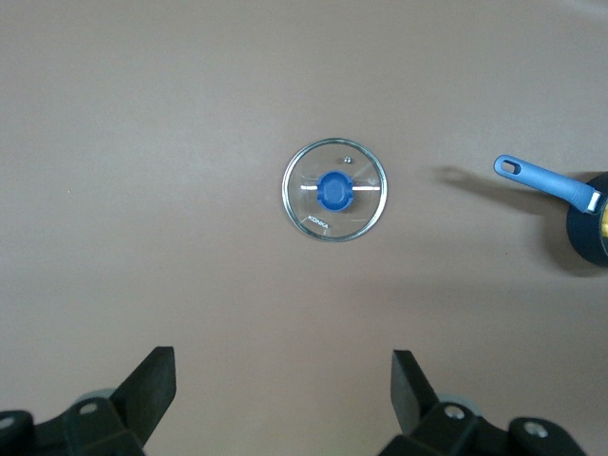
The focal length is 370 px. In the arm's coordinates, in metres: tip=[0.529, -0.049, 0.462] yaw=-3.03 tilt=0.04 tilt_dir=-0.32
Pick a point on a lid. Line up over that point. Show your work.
Lid: at (334, 180)
Going straight down, the gripper lands at: (312, 249)
Offset right in the picture ≈ 0.038 m
Offset up in the picture ≈ 0.112 m
Picture right, in the arm's axes = (cos(yaw), sin(yaw)) = (cos(-3.03), sin(-3.03)) = (-0.994, -0.111)
Picture up, in the arm's axes = (-sin(yaw), cos(yaw)) = (0.111, -0.994)
Move = offset right · picture right + offset up · picture up = 0.038 · (-0.994, -0.111) + 0.112 · (0.111, -0.994) = (-0.025, -0.116) m
Goal = tip + move = (0.529, -0.049) + (-0.025, -0.116) = (0.504, -0.165) m
Distance to move = √((-0.025)² + (-0.116)²) = 0.119 m
Lined up already (within 0.02 m)? 0.119 ≥ 0.02, so no
